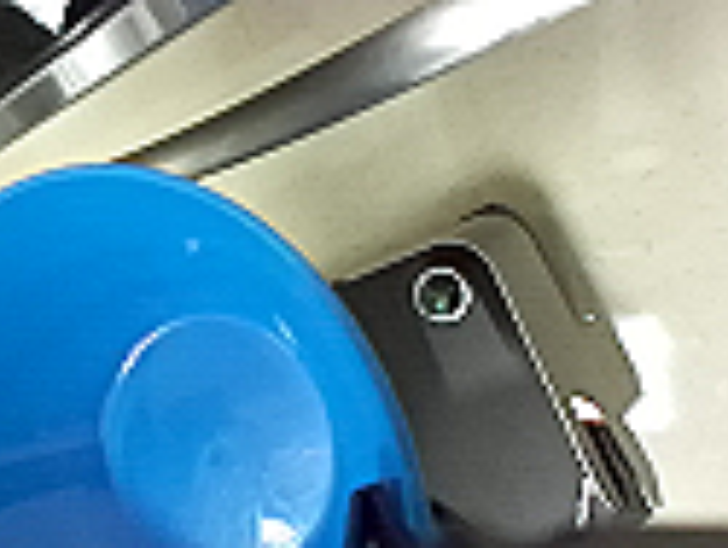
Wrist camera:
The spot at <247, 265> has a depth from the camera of 0.157 m.
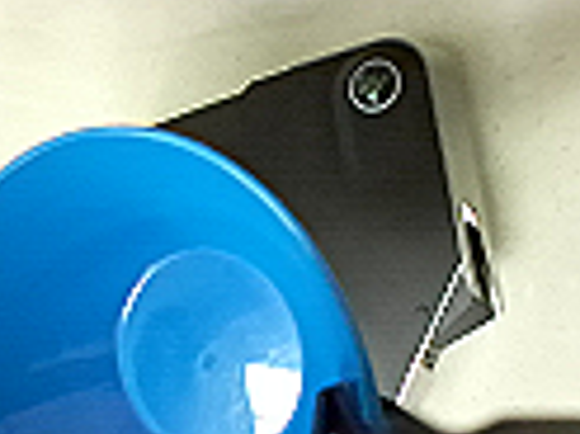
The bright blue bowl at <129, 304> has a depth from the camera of 0.195 m.
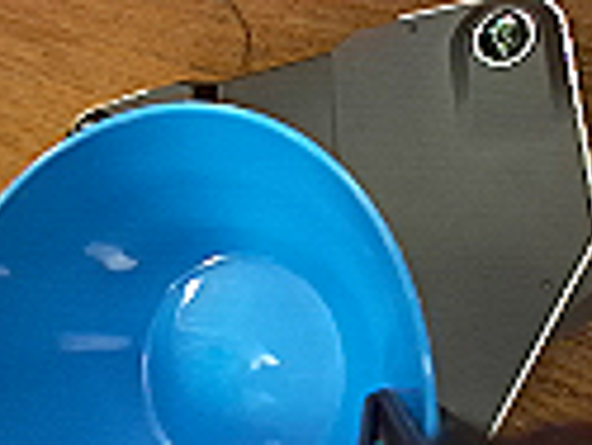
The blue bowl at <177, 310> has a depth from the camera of 0.193 m.
